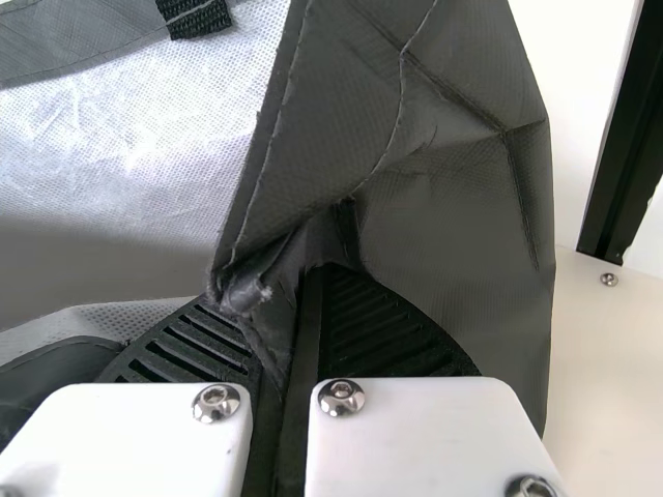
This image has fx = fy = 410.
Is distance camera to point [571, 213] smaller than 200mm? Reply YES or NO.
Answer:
NO
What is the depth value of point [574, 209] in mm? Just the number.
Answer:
364
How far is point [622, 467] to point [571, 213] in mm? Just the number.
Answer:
206
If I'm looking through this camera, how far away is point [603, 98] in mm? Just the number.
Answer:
275
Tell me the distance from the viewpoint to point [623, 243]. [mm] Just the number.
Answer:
357
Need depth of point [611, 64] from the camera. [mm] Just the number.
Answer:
256
